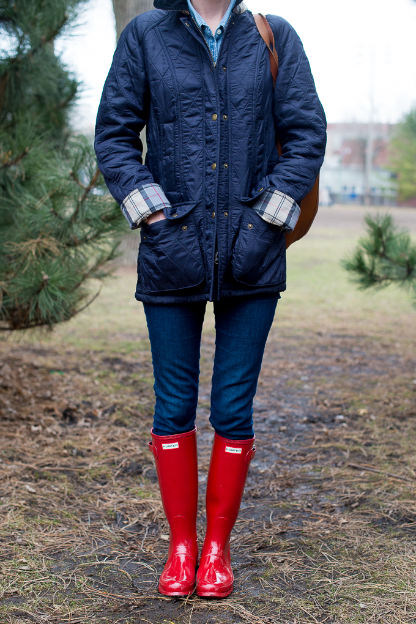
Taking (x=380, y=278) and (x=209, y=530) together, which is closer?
(x=209, y=530)

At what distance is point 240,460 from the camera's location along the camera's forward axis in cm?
161

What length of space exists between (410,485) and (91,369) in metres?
2.25

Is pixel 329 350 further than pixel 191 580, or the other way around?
pixel 329 350

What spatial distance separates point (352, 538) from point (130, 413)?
1.45 m

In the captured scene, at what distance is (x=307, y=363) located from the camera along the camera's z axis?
4.01 meters

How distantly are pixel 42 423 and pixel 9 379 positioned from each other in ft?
1.76

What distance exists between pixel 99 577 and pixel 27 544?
30cm

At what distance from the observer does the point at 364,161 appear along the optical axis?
1949 inches

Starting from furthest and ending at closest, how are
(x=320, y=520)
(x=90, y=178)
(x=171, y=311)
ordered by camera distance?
(x=90, y=178)
(x=320, y=520)
(x=171, y=311)

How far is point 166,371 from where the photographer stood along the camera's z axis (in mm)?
1569

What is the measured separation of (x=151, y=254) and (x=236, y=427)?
1.87ft

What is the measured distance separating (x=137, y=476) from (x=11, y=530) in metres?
0.59

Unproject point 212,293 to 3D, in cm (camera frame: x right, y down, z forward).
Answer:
(1, -5, 150)

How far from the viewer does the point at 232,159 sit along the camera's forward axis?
58.1 inches

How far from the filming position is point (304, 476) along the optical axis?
91.7 inches

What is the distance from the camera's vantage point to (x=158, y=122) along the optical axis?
4.93 ft

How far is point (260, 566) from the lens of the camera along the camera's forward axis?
1.70 m

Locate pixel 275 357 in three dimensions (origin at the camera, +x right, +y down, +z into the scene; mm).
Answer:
(519, 350, 4168)

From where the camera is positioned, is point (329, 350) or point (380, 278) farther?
point (329, 350)

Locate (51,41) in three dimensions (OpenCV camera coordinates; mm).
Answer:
(-781, -1353, 2715)

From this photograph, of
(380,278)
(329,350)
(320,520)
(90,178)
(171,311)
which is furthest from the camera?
(329,350)

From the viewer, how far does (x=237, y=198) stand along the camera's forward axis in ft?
4.84
